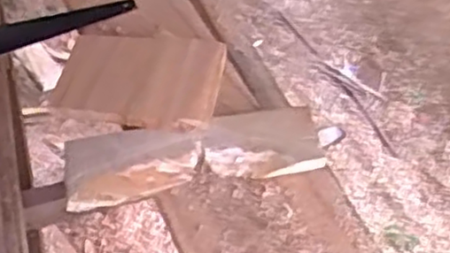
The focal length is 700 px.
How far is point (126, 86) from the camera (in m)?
0.849
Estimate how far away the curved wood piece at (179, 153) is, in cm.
79.8
